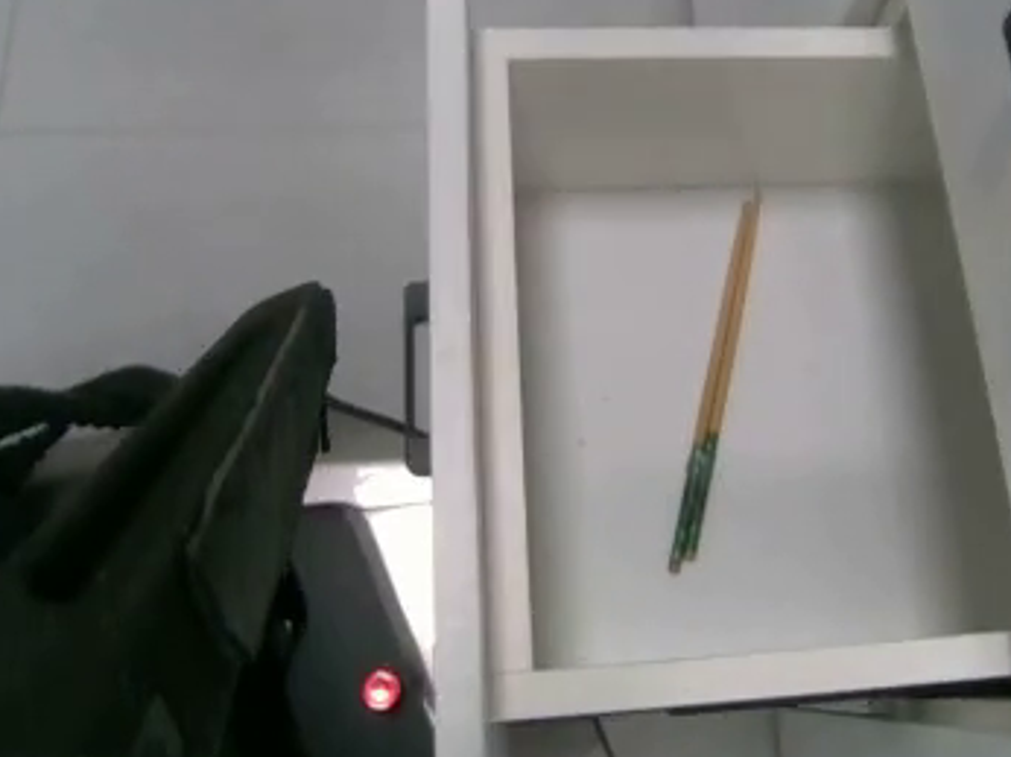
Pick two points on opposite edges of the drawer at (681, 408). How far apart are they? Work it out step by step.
Actual span: about 33.1 cm
Edge pixels: (612, 29), (735, 702)
Apparent span = sqrt((735 - 612)^2 + (702 - 29)^2) = 684 px
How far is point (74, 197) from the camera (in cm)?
98.7
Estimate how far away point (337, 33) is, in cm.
104.9
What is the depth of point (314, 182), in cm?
99.4
